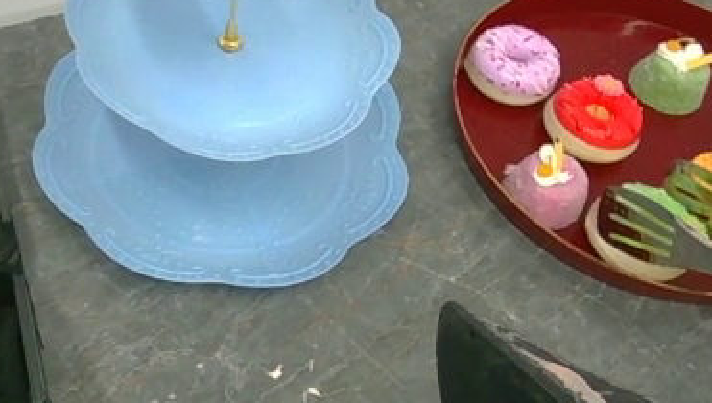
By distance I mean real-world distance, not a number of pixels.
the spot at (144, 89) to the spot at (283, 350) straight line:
18.0 centimetres
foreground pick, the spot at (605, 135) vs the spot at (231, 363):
the spot at (231, 363)
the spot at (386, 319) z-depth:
54.0 centimetres
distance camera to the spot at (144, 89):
46.6 centimetres
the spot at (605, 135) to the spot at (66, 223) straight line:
38.5 centimetres
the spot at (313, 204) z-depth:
57.3 centimetres
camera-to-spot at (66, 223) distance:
53.2 centimetres
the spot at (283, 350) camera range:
51.1 centimetres
